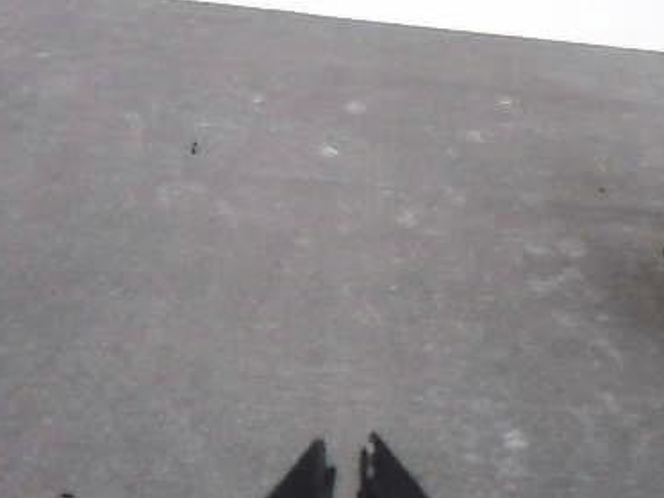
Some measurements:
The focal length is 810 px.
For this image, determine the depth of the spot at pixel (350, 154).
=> 476 mm
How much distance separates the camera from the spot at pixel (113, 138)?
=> 460 mm
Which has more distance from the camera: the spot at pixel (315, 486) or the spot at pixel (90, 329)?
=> The spot at pixel (90, 329)
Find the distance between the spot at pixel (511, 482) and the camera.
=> 272 mm
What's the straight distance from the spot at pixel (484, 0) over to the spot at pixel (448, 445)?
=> 508 mm
